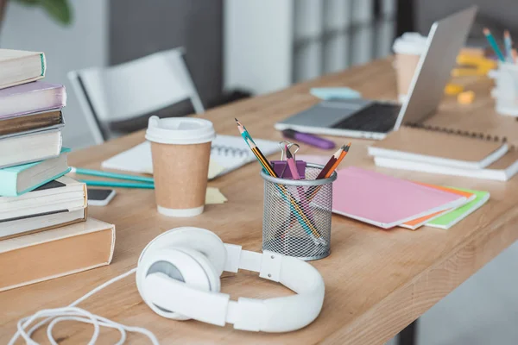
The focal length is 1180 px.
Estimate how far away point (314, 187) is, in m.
1.263
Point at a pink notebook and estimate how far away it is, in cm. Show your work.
Location: (386, 197)
Edges: (332, 192), (464, 203)
Apparent span = √((464 - 332)² + (203 - 192)²) = 132 px
True span ≈ 16.3 cm
Distance = focal length × true span / apparent span = 1180 × 16.3 / 132 = 145.7 cm
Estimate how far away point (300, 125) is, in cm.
183.5
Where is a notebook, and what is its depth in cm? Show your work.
Location: (219, 155)
Edges: (102, 164), (278, 150)
Apparent span = √((278 - 102)² + (164 - 150)²) = 177 px
True span ≈ 24.7 cm
Distance = focal length × true span / apparent span = 1180 × 24.7 / 177 = 164.7 cm
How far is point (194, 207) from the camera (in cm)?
141.0
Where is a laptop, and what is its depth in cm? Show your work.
Location: (387, 111)
Edges: (276, 128), (475, 13)
Apparent span = √((475 - 276)² + (128 - 13)²) = 230 px
True span ≈ 36.3 cm
Distance = focal length × true span / apparent span = 1180 × 36.3 / 230 = 186.2 cm
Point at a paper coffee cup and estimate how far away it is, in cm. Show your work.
Location: (180, 163)
Edges: (180, 117), (180, 216)
Apparent span = 216 - 117 = 99 px
True span ≈ 11.5 cm
Distance = focal length × true span / apparent span = 1180 × 11.5 / 99 = 137.1 cm
